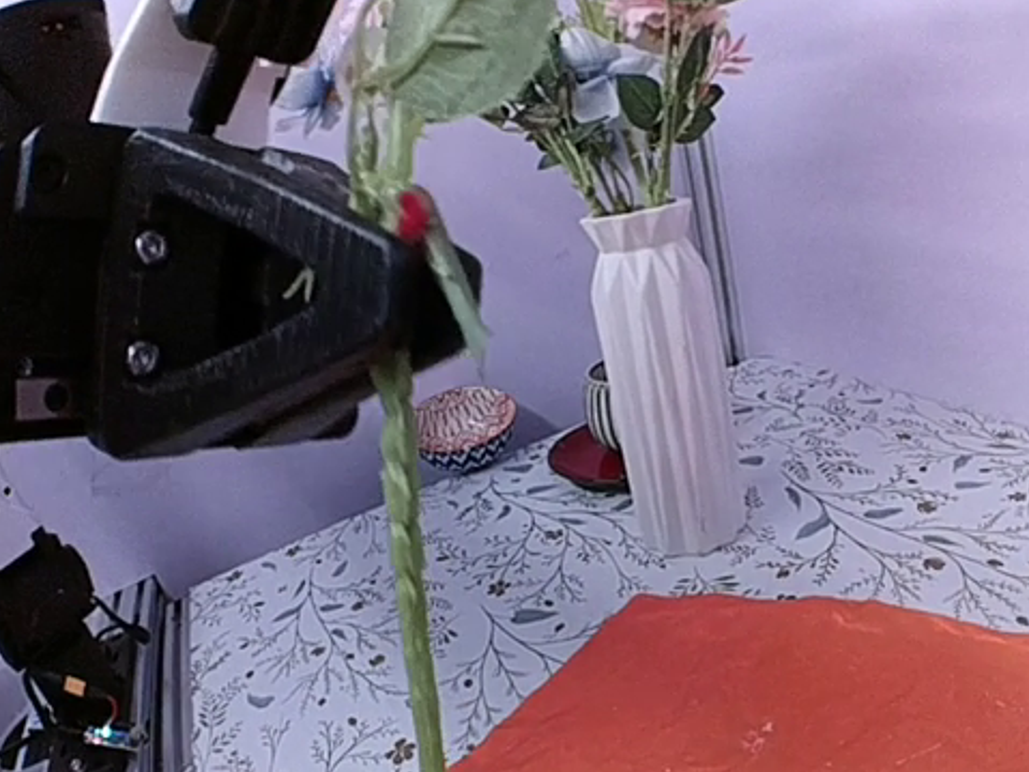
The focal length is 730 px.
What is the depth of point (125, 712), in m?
0.440
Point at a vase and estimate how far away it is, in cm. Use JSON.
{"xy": [654, 291], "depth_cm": 43.5}
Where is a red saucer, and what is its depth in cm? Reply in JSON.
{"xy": [578, 454], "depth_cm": 67.1}
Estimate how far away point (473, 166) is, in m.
0.705
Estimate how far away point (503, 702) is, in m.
0.415
